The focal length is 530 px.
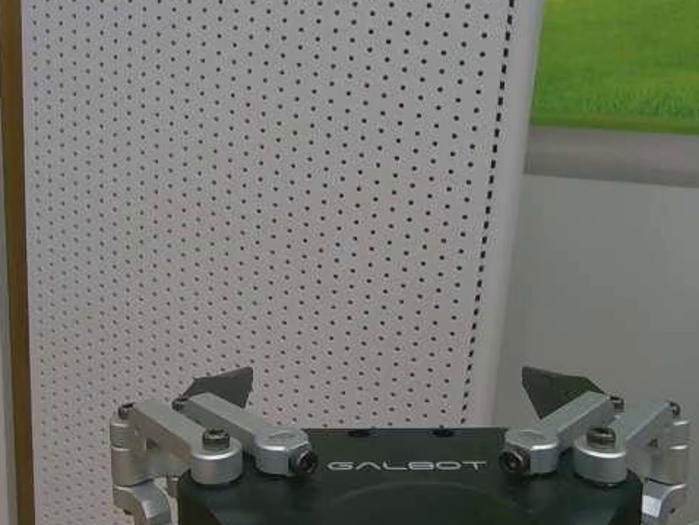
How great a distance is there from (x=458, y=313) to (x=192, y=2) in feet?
1.185

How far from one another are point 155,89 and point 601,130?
0.641m

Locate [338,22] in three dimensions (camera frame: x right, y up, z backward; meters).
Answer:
(-0.009, 0.196, -0.425)

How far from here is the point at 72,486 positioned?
0.595 m

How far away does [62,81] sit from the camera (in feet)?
1.660

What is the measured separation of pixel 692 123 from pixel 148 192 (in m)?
0.746

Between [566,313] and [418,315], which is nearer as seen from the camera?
[418,315]

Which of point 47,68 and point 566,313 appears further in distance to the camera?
point 566,313

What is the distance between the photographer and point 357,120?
1.448ft

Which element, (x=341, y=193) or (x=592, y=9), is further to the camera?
(x=592, y=9)

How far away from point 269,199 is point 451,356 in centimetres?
21.3

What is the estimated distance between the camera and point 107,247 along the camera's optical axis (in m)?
0.532

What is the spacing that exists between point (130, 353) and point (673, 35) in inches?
32.57

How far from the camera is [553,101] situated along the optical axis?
806 mm

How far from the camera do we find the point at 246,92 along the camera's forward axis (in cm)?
46.0

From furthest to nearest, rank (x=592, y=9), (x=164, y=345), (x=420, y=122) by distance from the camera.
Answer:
1. (x=592, y=9)
2. (x=164, y=345)
3. (x=420, y=122)

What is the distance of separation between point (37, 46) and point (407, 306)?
440 mm

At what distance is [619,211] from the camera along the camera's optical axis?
81.1 centimetres

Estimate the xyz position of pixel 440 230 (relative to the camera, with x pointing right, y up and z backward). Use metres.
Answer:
(0.076, 0.028, -0.450)

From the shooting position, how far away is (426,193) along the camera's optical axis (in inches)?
17.56

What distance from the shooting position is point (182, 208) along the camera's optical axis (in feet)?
1.650

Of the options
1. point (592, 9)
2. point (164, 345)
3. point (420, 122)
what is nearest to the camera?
point (420, 122)

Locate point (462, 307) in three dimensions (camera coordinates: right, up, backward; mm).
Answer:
(98, -39, -471)
